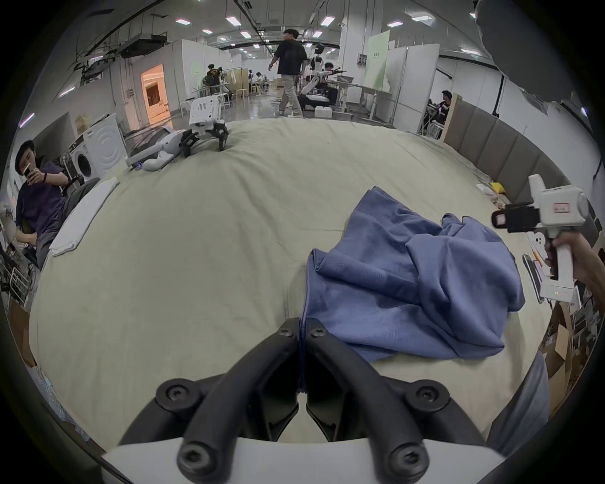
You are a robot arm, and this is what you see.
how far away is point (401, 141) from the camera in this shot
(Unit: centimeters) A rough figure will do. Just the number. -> 63
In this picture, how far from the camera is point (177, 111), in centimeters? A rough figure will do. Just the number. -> 386
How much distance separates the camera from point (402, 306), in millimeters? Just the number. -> 177
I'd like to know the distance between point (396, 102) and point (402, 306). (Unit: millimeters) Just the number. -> 3724
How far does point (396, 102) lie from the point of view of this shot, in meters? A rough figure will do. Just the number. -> 2.29
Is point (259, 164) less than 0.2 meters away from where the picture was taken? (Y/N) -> N
